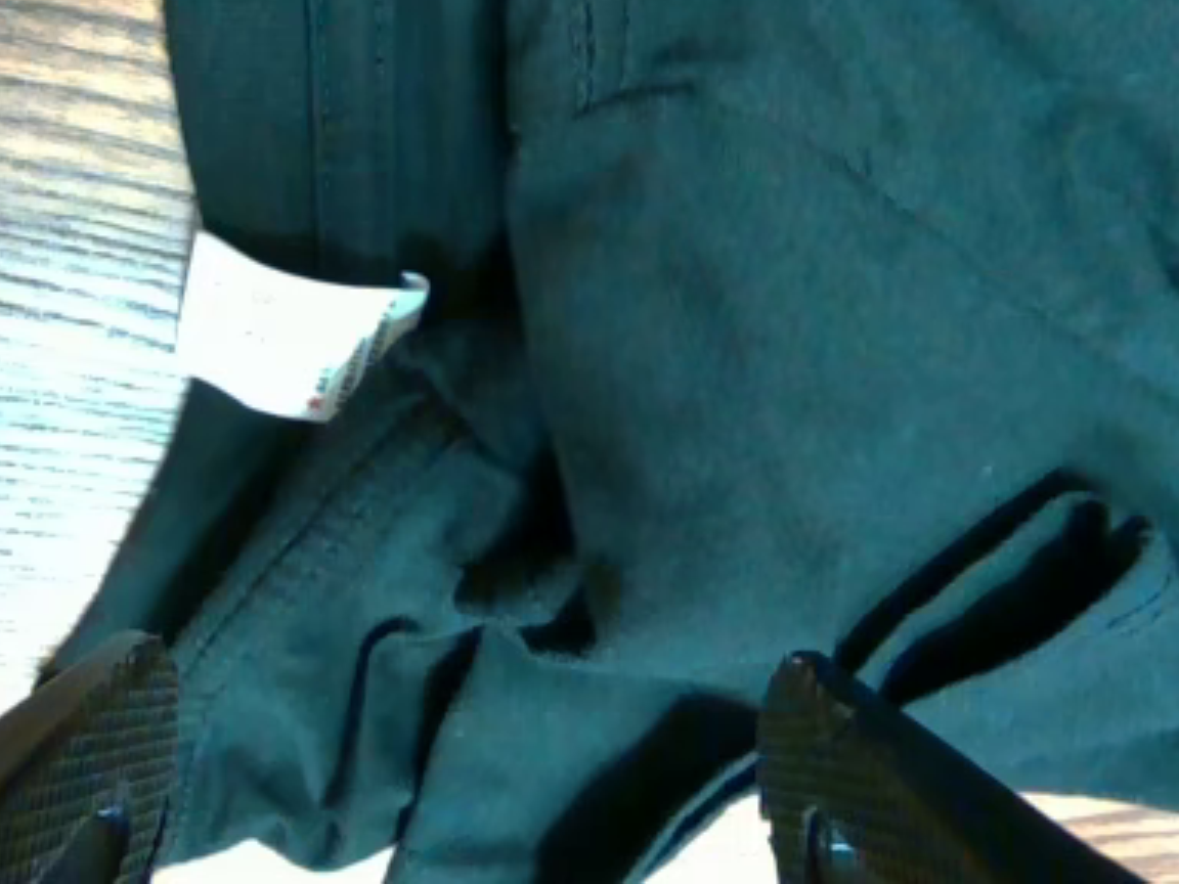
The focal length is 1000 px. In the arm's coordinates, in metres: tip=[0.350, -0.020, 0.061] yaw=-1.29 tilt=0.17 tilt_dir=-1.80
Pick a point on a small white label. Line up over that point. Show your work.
Small white label: pixel (284, 336)
Spot straight below the gripper: (407, 343)
Gap right in the image ≈ -0.017 m
Gap up in the image ≈ 0.002 m
Image right, in the arm's axes = (cos(yaw), sin(yaw)) = (cos(-1.29), sin(-1.29)) = (0.277, -0.961)
Image up, in the arm's axes = (-sin(yaw), cos(yaw)) = (0.961, 0.277)
Move = gap right × image right + gap up × image up = -0.017 × (0.277, -0.961) + 0.002 × (0.961, 0.277) = (-0.003, 0.017) m
New position = tip + move = (0.350, -0.020) + (-0.003, 0.017) = (0.347, -0.003) m
Length of the move = √((-0.003)² + 0.017²) = 0.017 m
Lined up already (within 0.02 m)? 0.017 < 0.02, so yes
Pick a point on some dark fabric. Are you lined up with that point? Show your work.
Dark fabric: pixel (879, 105)
Spot straight below the gripper: (407, 343)
Gap right in the image ≈ 0.068 m
Gap up in the image ≈ 0.034 m
Image right, in the arm's axes = (cos(yaw), sin(yaw)) = (cos(-1.29), sin(-1.29)) = (0.277, -0.961)
Image up, in the arm's axes = (-sin(yaw), cos(yaw)) = (0.961, 0.277)
Move = gap right × image right + gap up × image up = 0.068 × (0.277, -0.961) + 0.034 × (0.961, 0.277) = (0.052, -0.056) m
New position = tip + move = (0.350, -0.020) + (0.052, -0.056) = (0.402, -0.076) m
Length of the move = √(0.052² + (-0.056)²) = 0.076 m
Lined up (within 0.02 m)? 0.076 ≥ 0.02, so no
